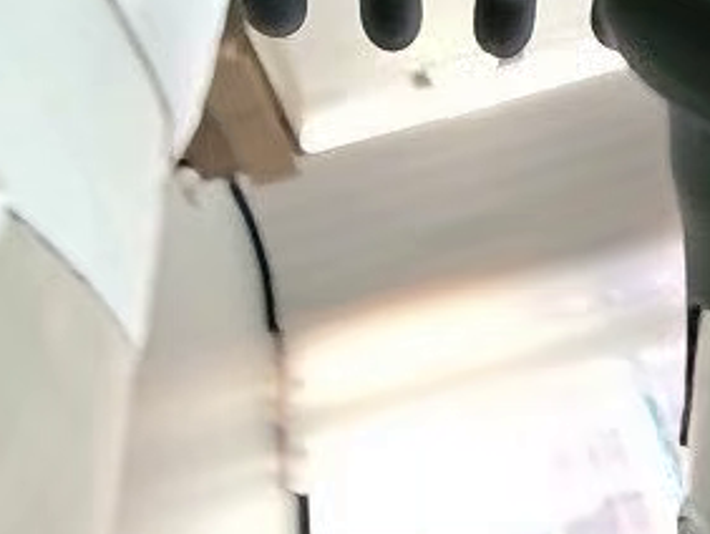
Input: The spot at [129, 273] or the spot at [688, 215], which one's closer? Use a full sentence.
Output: Comparing how far the spot at [688, 215] and the spot at [129, 273] are from the camera, the nearer is the spot at [688, 215].
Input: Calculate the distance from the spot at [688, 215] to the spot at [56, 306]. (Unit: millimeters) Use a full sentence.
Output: The distance of the spot at [688, 215] from the spot at [56, 306] is about 684 mm.
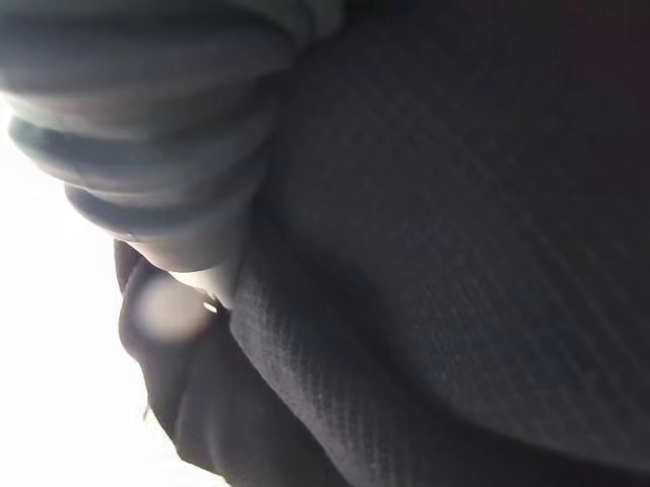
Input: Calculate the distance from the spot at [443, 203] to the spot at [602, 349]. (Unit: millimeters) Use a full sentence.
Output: The distance of the spot at [443, 203] from the spot at [602, 349] is about 41 mm.
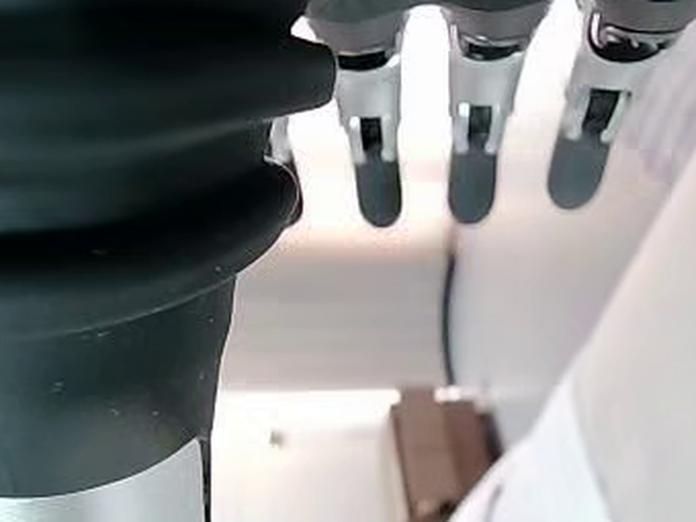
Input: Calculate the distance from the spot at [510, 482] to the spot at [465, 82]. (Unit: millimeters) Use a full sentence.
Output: The distance of the spot at [510, 482] from the spot at [465, 82] is about 755 mm.
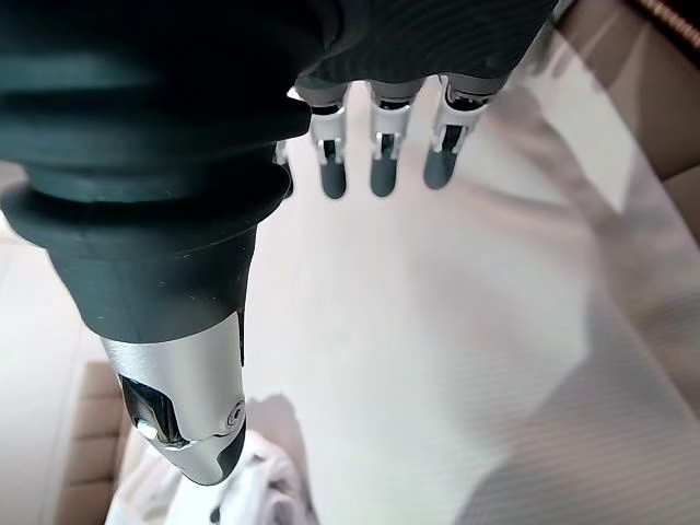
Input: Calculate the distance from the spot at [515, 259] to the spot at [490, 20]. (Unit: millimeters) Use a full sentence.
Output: The distance of the spot at [515, 259] from the spot at [490, 20] is about 218 mm.
